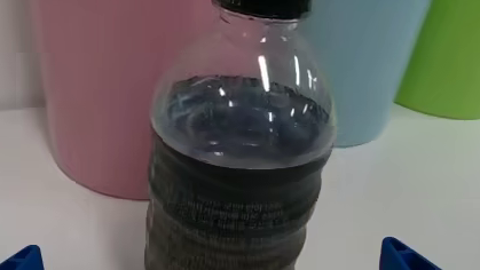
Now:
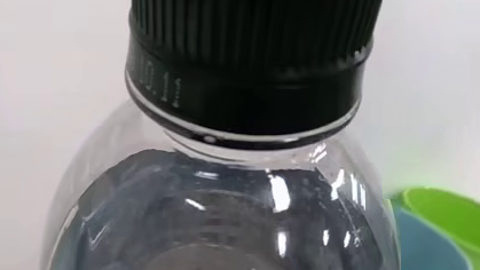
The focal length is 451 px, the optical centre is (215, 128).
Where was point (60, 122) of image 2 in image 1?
out of view
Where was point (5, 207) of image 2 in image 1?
out of view
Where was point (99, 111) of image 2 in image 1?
out of view
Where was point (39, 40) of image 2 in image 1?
out of view
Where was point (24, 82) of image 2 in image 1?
out of view
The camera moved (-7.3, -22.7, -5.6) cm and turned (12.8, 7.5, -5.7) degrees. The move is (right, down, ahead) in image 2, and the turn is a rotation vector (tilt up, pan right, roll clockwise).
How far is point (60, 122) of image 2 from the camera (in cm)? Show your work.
Match in image 1: out of view, so can't triangulate
Estimated depth: about 31.5 cm
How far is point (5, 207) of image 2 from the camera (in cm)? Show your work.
Match in image 1: out of view, so can't triangulate
Estimated depth: about 31.8 cm
